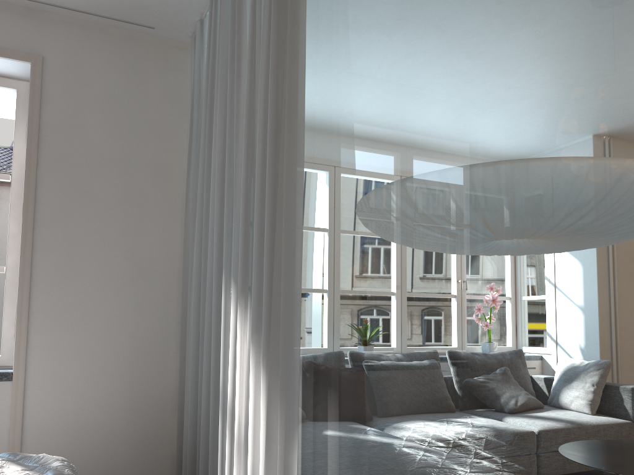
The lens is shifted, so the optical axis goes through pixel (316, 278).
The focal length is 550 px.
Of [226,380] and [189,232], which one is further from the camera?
[189,232]

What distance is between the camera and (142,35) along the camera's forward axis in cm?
326

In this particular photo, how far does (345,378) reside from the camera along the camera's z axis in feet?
4.99

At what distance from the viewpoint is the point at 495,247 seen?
101 cm

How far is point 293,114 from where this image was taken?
67.1 inches

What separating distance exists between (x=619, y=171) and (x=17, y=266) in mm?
3157

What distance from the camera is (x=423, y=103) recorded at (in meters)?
1.24

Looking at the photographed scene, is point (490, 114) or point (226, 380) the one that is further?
point (226, 380)

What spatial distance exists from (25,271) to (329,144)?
204 cm

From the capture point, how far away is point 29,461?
2162 mm

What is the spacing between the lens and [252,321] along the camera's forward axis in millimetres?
1878

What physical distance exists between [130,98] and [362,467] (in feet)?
8.75

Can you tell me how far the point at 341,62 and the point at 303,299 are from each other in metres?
0.74

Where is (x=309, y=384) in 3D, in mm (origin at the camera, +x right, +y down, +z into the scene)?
(-23, 335, 1735)

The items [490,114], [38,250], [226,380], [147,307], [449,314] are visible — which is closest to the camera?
[490,114]

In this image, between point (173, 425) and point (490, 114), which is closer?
point (490, 114)

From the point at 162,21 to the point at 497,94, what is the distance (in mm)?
2674

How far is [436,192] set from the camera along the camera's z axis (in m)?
1.18

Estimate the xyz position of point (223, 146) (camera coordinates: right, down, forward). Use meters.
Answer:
(-0.41, -0.58, 2.43)

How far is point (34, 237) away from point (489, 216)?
2.66 m

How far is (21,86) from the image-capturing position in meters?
3.19

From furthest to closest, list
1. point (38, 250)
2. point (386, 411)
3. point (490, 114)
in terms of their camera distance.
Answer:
point (38, 250) → point (386, 411) → point (490, 114)

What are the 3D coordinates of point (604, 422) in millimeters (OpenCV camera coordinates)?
(415, 208, 790)
